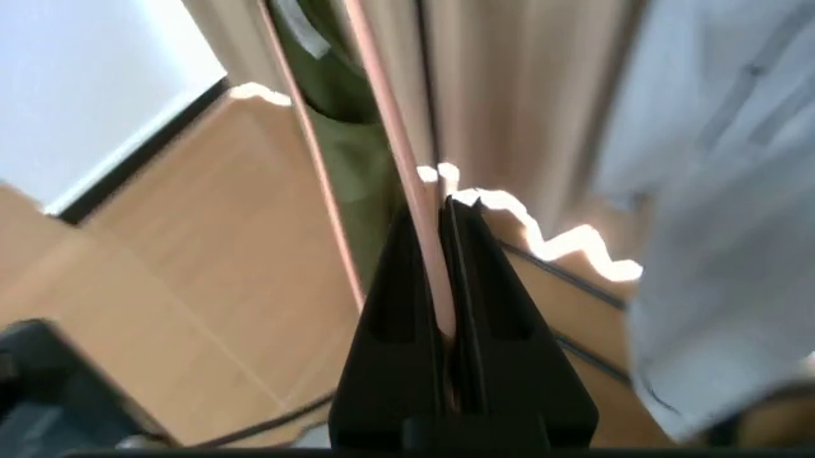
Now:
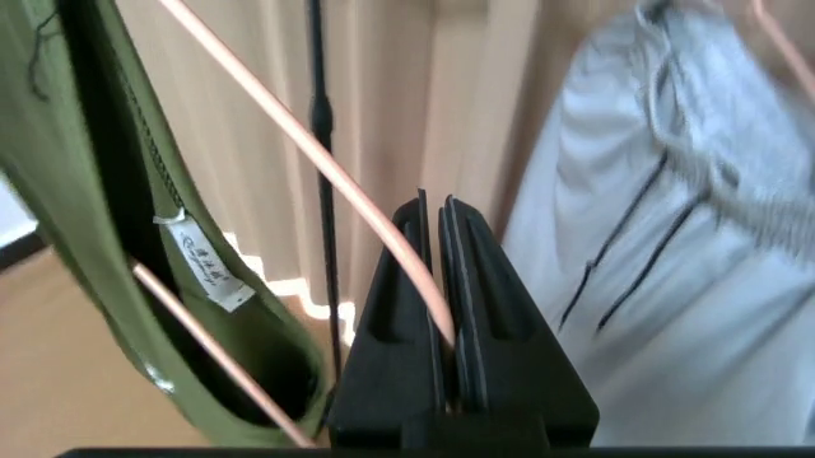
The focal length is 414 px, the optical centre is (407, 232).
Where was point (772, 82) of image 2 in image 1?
out of view
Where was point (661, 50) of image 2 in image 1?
out of view
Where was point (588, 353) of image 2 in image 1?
[734, 176]
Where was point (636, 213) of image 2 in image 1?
out of view
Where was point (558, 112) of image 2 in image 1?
out of view
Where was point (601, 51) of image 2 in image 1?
out of view
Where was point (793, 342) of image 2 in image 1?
out of view
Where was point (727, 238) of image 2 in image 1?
out of view
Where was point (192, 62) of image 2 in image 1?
out of view
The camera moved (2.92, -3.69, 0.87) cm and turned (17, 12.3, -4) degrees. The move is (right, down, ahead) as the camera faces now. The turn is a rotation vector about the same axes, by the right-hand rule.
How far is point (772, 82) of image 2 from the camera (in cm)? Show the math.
Match in image 1: out of view, so can't triangulate
Depth: about 28.5 cm
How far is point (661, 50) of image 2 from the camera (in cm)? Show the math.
Match in image 1: out of view, so can't triangulate
Depth: about 33.9 cm
